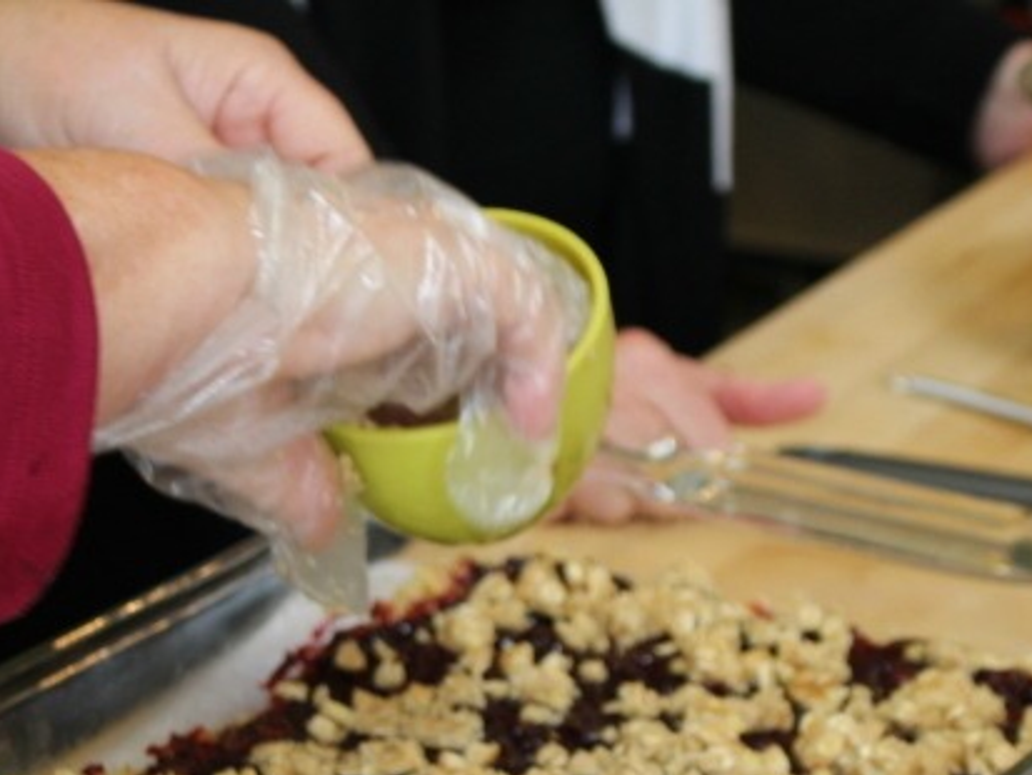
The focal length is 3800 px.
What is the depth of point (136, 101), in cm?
111.0
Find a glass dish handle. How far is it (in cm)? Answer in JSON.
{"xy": [845, 511], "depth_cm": 124.4}
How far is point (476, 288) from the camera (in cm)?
101.1
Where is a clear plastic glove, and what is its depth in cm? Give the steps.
Location: (351, 353)
Edges: (161, 488), (511, 233)
Size in pixels = sqrt((511 - 161)^2 + (488 - 233)^2) = 433 px
Physical size ≈ 11.5 cm
Distance = focal length * physical size / size in pixels = 3800 * 11.5 / 433 = 100.9 cm
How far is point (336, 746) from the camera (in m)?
1.106
